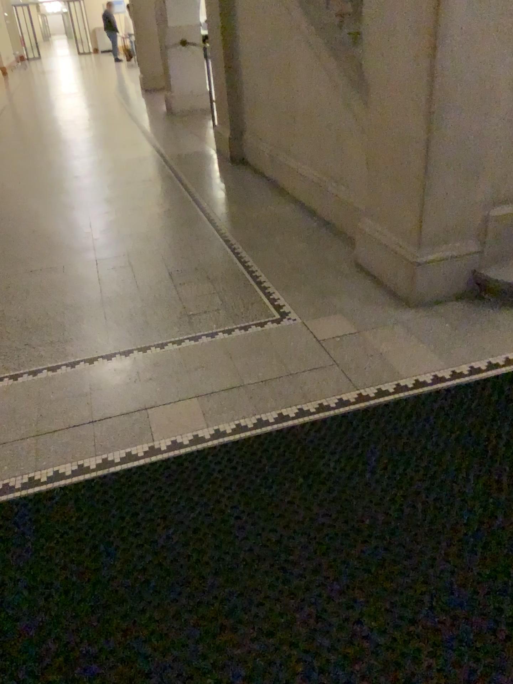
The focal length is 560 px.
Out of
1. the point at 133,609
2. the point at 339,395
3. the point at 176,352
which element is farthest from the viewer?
the point at 176,352

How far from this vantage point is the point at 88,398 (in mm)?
2252

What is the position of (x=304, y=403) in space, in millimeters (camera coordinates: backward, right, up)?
(-2117, 185, -258)

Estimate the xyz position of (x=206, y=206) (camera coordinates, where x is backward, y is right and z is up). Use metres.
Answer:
(-4.30, -0.38, 0.98)

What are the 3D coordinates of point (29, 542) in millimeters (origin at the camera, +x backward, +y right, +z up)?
(-1648, -659, -606)

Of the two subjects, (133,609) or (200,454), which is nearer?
(133,609)

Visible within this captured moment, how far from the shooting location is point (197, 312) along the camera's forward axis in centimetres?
283

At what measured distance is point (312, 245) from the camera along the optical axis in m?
3.48

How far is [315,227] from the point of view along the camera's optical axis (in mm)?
3760

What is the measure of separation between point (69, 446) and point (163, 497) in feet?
1.50

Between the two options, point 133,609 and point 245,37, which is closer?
point 133,609

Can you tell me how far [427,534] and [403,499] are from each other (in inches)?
5.4

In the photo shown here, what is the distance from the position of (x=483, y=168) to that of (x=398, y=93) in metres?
0.50

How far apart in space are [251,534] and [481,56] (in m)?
2.02

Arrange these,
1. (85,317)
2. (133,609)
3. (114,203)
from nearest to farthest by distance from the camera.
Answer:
1. (133,609)
2. (85,317)
3. (114,203)

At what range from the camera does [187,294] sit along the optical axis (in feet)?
9.91

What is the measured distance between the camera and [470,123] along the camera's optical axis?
238 cm

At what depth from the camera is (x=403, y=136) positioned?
2.49m

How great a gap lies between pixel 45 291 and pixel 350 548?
2.33 meters

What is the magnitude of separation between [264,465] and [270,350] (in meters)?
0.70

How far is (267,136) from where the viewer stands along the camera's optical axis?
4711 mm

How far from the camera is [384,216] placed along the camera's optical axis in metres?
2.85

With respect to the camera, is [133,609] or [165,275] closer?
[133,609]
